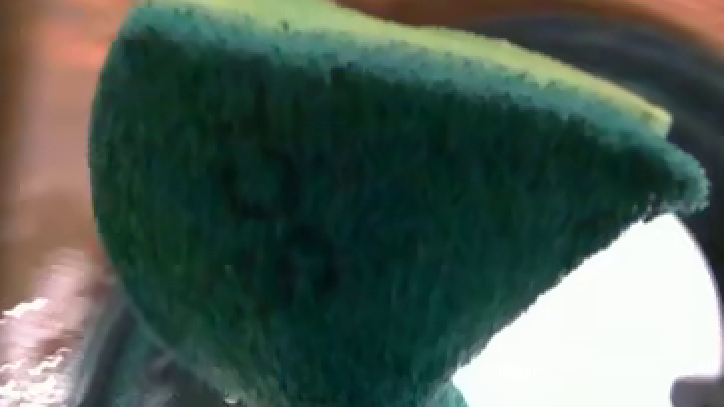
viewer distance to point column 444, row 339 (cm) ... 8
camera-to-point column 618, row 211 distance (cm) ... 7
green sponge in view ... yes
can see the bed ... no
